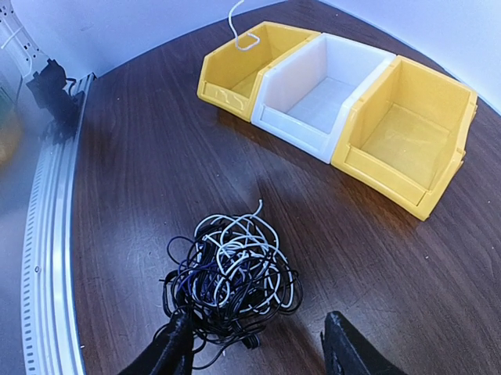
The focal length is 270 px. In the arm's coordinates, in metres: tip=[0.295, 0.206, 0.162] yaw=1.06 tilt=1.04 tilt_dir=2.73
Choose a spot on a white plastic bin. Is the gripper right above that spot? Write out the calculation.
White plastic bin: pixel (307, 97)
Spot straight below the gripper: (286, 340)
Offset right in the picture ≈ 0.057 m
Offset up in the picture ≈ 0.324 m
Picture right, in the arm's axes = (cos(yaw), sin(yaw)) = (cos(1.06), sin(1.06)) = (0.489, 0.872)
Picture up, in the arm's axes = (-sin(yaw), cos(yaw)) = (-0.872, 0.489)
Move = offset right * picture right + offset up * picture up = 0.057 * (0.489, 0.872) + 0.324 * (-0.872, 0.489) = (-0.255, 0.208) m
Target = tip + move = (0.295, 0.206) + (-0.255, 0.208) = (0.040, 0.414) m
Length of the move = sqrt((-0.255)^2 + 0.208^2) = 0.329 m
Lined up (within 0.02 m)? 0.329 >= 0.02, so no
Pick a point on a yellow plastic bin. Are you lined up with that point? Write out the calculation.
Yellow plastic bin: pixel (402, 141)
Spot straight below the gripper: (286, 340)
Offset right in the picture ≈ 0.170 m
Offset up in the picture ≈ 0.216 m
Picture right, in the arm's axes = (cos(yaw), sin(yaw)) = (cos(1.06), sin(1.06)) = (0.489, 0.872)
Picture up, in the arm's axes = (-sin(yaw), cos(yaw)) = (-0.872, 0.489)
Move = offset right * picture right + offset up * picture up = 0.170 * (0.489, 0.872) + 0.216 * (-0.872, 0.489) = (-0.105, 0.254) m
Target = tip + move = (0.295, 0.206) + (-0.105, 0.254) = (0.190, 0.460) m
Length of the move = sqrt((-0.105)^2 + 0.254^2) = 0.275 m
Lined up (within 0.02 m)? 0.275 >= 0.02, so no
